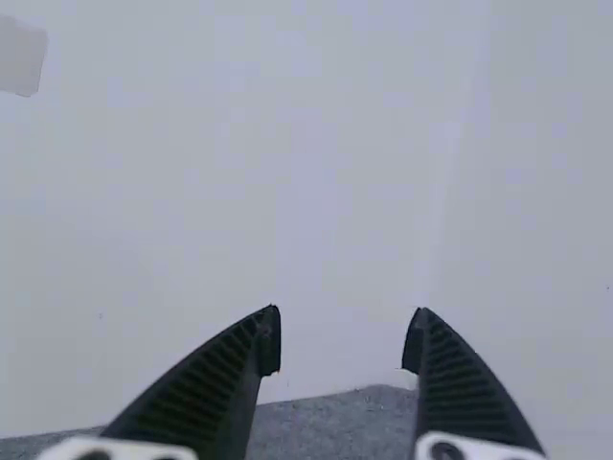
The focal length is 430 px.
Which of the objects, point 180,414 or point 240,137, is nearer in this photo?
point 180,414

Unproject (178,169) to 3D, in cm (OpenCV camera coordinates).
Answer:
(-13.5, -6.1, 42.7)

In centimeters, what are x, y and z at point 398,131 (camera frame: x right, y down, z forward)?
(10.0, -11.9, 52.0)

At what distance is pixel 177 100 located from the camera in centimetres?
41.0

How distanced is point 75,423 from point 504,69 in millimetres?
608

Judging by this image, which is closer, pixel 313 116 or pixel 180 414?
pixel 180 414

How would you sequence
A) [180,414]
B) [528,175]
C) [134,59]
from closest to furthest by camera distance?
[180,414] → [134,59] → [528,175]

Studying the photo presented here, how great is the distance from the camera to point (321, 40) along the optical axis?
0.450 metres

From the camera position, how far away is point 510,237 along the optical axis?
1.616 feet

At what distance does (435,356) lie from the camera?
0.098 metres

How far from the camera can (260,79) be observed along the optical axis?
1.424 feet

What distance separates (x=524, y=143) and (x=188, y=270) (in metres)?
0.393

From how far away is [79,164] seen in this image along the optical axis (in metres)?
0.390

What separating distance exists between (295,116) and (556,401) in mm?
402

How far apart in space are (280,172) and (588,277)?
327 mm

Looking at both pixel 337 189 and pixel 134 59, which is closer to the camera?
pixel 134 59

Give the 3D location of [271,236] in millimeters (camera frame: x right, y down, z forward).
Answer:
(-50, 6, 487)

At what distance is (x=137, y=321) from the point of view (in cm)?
45.2

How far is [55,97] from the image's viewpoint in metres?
0.372

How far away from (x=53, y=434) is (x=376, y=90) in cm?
49.7

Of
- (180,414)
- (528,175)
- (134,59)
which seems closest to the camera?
(180,414)

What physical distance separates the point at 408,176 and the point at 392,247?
3.72 inches

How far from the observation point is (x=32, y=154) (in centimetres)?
37.4
